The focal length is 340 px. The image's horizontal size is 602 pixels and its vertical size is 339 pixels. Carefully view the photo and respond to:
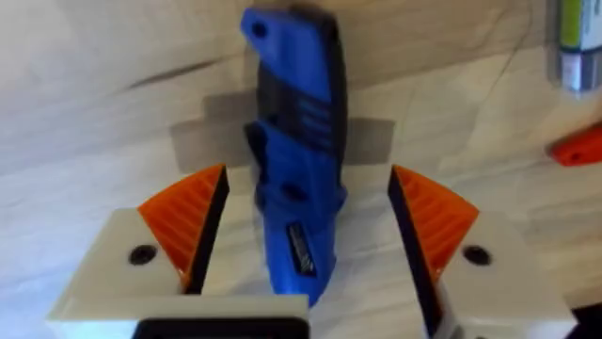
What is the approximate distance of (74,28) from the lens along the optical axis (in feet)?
0.552

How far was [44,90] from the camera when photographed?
18.3cm

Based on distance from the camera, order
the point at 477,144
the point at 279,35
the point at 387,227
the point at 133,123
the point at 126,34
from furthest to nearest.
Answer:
the point at 387,227
the point at 477,144
the point at 133,123
the point at 126,34
the point at 279,35

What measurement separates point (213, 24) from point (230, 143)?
2.78 inches

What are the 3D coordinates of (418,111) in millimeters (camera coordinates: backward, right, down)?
(-218, 72, -33)

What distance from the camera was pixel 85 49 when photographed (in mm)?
174

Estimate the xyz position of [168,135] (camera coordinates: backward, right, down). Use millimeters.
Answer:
(-206, -82, -18)

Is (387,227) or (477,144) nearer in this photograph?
(477,144)

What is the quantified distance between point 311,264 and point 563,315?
0.142 m

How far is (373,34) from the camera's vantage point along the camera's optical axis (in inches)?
7.38

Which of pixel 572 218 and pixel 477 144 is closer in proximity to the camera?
pixel 477 144

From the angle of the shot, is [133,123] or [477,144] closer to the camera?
[133,123]

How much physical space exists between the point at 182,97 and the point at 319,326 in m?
0.261

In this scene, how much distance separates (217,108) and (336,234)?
5.36 inches

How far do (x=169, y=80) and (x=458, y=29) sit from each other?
0.162 metres

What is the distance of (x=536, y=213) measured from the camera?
286 mm

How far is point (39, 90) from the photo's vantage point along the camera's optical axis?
18.3 cm

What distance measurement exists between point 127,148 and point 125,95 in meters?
0.035

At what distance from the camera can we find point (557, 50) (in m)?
0.206

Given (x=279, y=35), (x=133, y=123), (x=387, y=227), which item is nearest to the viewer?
(x=279, y=35)

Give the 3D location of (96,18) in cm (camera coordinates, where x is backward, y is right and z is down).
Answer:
(-16.7, -10.1, -7.1)

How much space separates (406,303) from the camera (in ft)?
1.106

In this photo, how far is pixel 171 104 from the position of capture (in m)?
0.196
